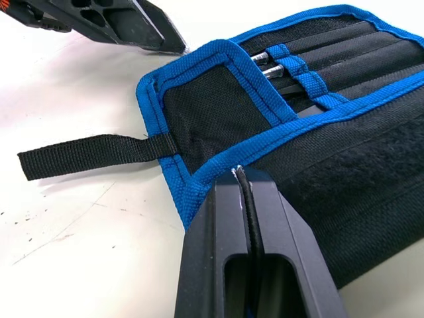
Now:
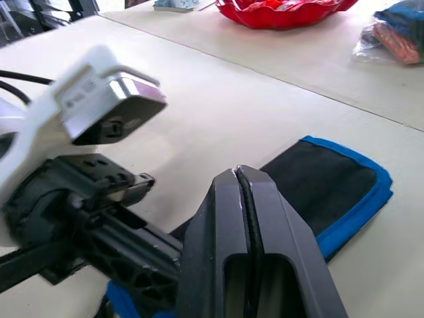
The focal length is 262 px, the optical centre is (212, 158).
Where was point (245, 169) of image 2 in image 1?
on the gripper
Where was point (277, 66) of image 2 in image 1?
out of view
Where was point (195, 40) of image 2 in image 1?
out of view
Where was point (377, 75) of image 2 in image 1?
out of view
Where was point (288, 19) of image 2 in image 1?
out of view
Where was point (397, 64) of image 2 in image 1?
out of view
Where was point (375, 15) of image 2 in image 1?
out of view
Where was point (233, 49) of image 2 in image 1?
out of view
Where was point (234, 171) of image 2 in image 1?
on the gripper
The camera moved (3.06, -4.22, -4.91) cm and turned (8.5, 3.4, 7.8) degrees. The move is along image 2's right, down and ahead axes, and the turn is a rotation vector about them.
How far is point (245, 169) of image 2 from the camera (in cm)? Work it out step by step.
Same point in image 1: it moves with the camera, so can't triangulate
Depth ≈ 9.1 cm
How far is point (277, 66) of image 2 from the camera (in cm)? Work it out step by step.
Same point in image 1: out of view, so can't triangulate
Depth ≈ 34.4 cm
